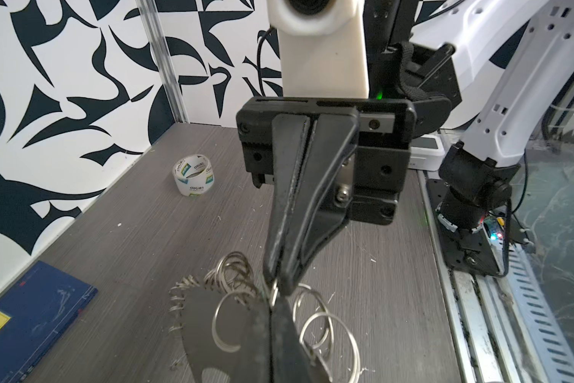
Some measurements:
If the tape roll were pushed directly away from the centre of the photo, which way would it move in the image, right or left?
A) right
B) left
B)
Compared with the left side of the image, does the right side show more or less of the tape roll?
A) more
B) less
B)
